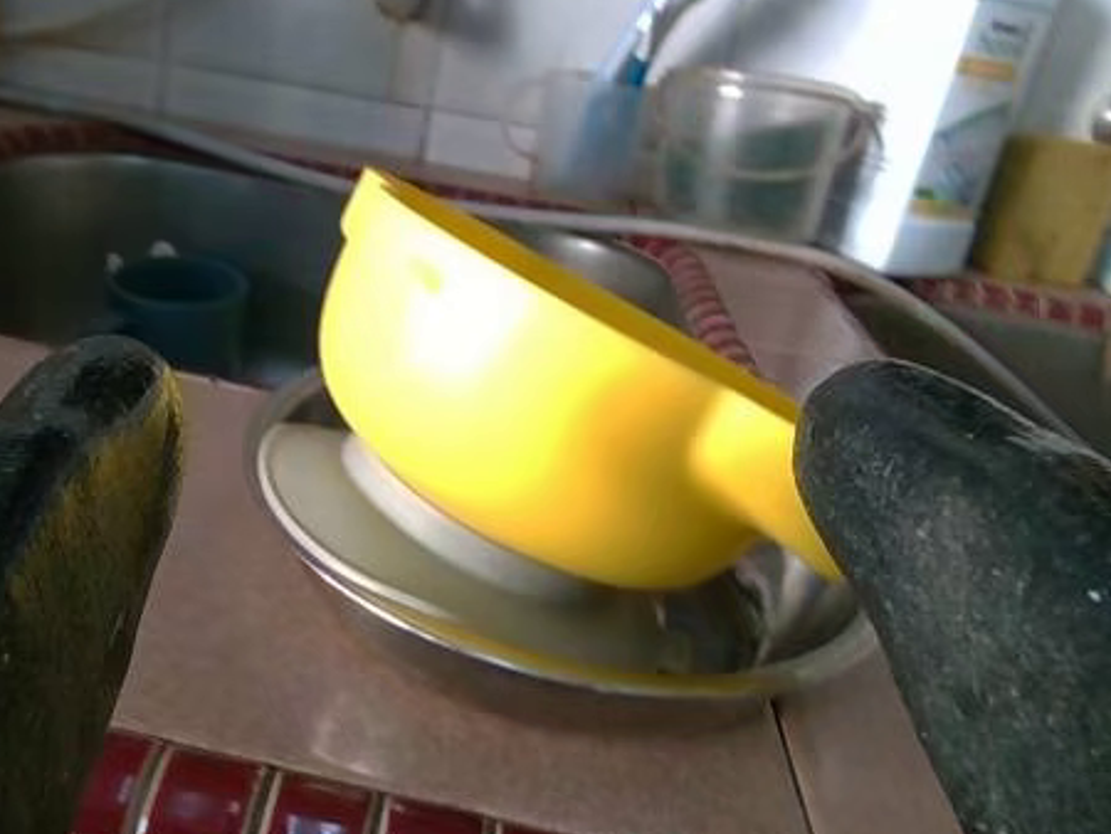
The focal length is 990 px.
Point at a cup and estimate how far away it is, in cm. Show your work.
Pixel: (176, 307)
Edges: (108, 301), (242, 321)
Size in pixels = √((242 − 108)² + (321 − 301)²) = 135 px
Real size ≈ 7.6 cm
Distance = focal length × real size / size in pixels = 990 × 7.6 / 135 = 55.7 cm
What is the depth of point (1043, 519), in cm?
7.1
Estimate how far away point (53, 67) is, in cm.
71.6
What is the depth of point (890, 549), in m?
0.09
